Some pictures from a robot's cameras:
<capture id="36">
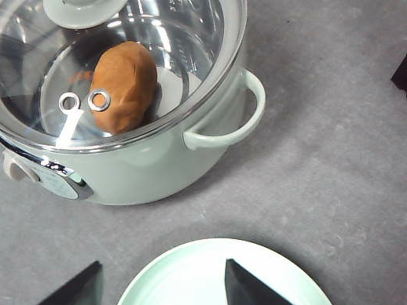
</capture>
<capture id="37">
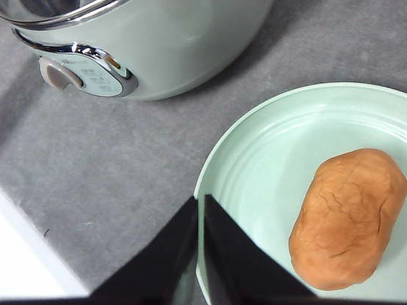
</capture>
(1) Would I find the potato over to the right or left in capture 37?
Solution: right
